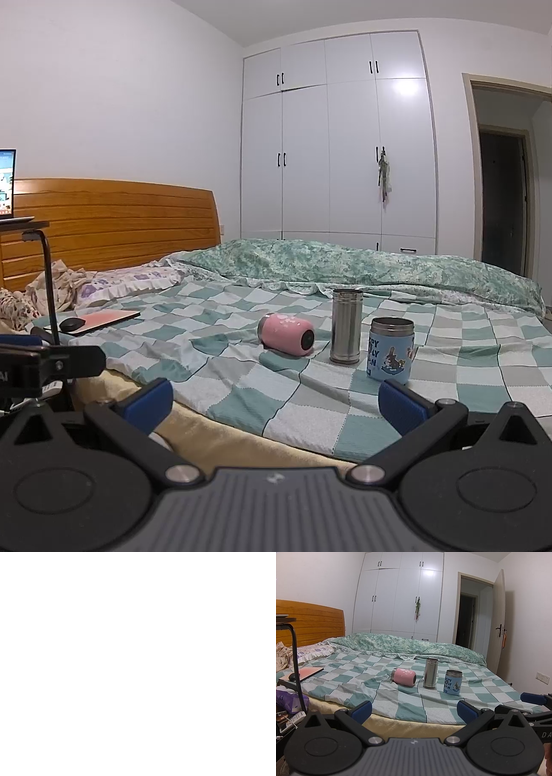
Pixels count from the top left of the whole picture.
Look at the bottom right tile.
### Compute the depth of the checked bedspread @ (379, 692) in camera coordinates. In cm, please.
54

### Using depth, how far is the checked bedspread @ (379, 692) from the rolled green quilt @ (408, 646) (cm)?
92

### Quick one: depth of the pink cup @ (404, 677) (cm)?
65

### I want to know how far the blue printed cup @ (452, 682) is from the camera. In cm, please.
58

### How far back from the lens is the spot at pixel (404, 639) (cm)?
153

